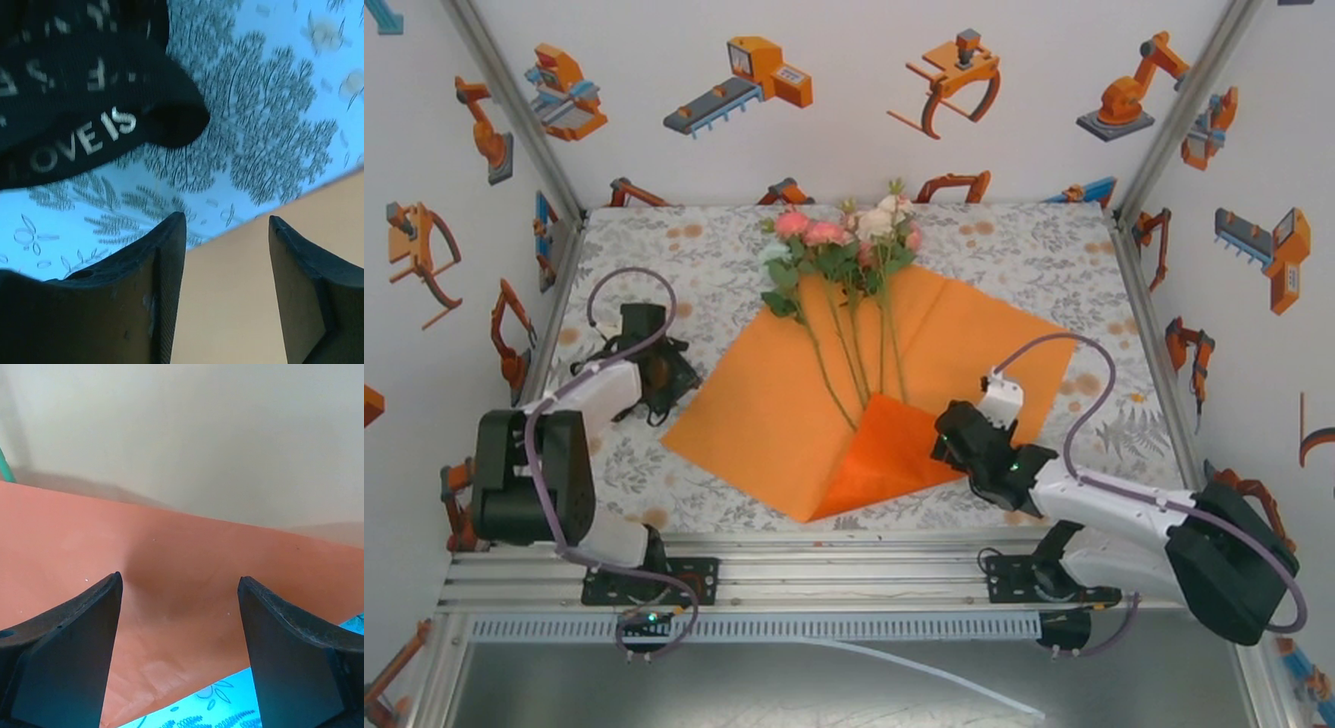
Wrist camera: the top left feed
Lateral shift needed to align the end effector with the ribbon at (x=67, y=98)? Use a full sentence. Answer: The horizontal offset in the image from the tool tip to the ribbon at (x=67, y=98) is 52 millimetres to the left.
